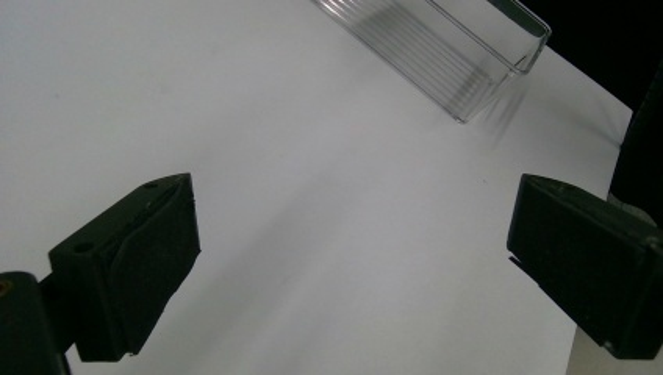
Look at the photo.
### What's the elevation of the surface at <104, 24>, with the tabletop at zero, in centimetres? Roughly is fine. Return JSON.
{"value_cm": 0}

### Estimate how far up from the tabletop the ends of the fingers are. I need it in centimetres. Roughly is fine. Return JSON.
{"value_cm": 12}

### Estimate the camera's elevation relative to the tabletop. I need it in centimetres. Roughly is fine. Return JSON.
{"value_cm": 22}

